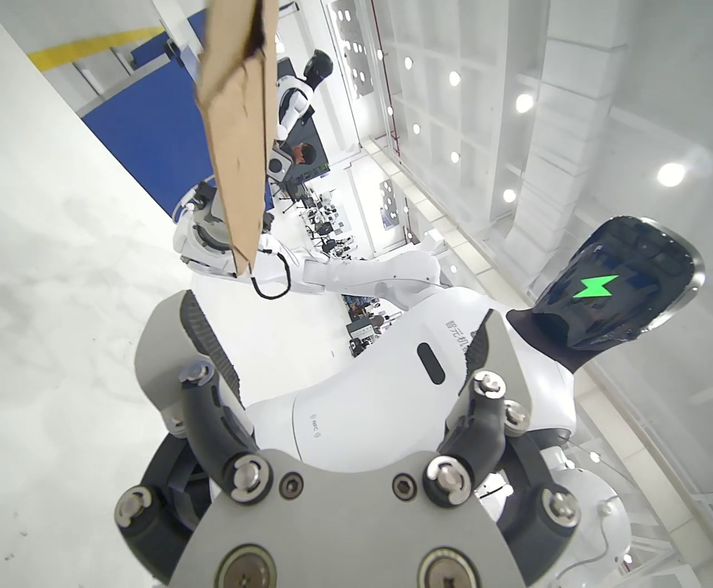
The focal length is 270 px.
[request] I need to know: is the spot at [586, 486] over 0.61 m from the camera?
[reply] Nope
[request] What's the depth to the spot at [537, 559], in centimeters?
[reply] 5.5 cm
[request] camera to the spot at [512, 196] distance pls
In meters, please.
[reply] 4.646 m
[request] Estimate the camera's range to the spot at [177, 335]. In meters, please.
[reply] 0.090 m
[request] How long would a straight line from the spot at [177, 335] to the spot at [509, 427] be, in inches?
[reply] 4.4 in
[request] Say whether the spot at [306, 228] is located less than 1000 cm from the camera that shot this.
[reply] Yep
